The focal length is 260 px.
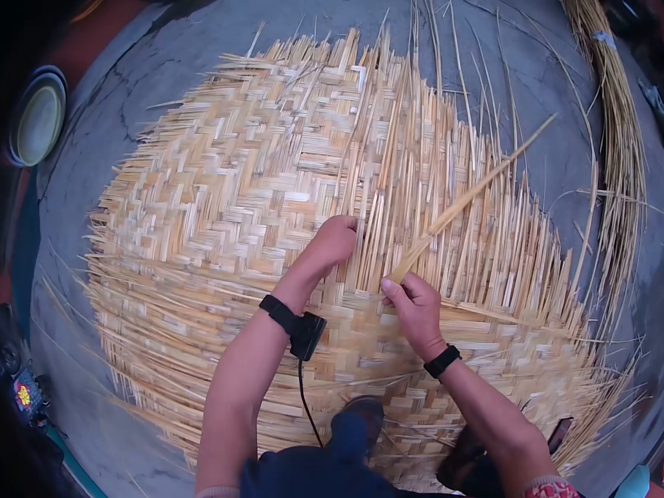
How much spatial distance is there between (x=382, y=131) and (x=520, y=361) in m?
0.604

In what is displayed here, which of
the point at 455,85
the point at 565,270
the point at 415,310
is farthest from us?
the point at 455,85

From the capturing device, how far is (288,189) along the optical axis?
1.574 feet

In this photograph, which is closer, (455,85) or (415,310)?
(415,310)

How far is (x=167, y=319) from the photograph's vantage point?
1.614ft

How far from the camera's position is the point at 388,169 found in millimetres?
442

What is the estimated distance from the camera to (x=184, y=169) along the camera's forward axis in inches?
19.60

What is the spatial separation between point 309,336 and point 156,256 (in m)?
0.426

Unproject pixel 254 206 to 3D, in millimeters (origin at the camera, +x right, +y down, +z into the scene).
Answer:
(-155, -83, 484)

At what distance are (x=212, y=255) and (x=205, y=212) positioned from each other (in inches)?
3.66

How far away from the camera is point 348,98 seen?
1.578 feet

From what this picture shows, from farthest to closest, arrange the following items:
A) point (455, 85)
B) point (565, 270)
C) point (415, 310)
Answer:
point (455, 85)
point (565, 270)
point (415, 310)

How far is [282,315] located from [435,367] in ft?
0.742

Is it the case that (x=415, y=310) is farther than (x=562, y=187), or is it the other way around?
(x=562, y=187)

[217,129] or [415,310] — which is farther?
[217,129]

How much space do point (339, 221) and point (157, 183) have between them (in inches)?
19.02

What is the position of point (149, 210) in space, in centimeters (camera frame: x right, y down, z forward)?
(-45.7, -10.0, 50.7)

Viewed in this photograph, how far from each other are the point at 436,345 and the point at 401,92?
496 mm

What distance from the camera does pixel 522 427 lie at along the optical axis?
204 millimetres

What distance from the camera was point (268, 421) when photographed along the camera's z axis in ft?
1.525

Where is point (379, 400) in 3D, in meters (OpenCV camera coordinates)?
(0.084, 0.301, 0.435)

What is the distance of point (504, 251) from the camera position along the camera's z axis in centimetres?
43.8

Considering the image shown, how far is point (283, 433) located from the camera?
465 mm
